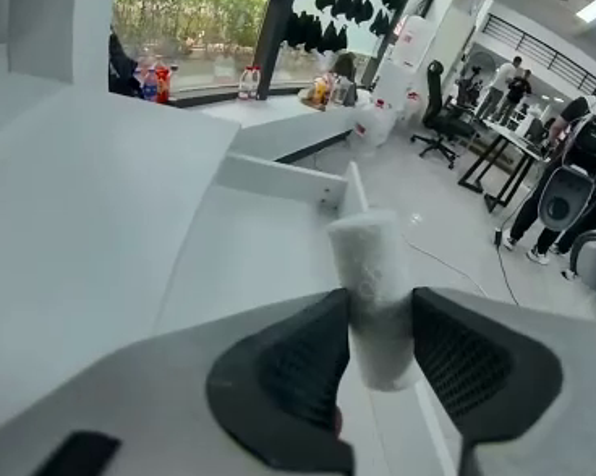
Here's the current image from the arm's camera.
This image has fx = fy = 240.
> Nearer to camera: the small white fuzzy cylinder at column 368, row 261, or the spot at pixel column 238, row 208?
The small white fuzzy cylinder at column 368, row 261
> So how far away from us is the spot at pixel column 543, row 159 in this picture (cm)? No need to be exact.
133 cm
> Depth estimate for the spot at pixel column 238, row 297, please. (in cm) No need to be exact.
39 cm
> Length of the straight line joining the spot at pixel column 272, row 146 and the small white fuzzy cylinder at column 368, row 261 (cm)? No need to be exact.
147 cm
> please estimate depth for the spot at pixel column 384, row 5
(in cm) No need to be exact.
158 cm
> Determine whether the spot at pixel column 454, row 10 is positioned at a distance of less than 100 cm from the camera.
Nope
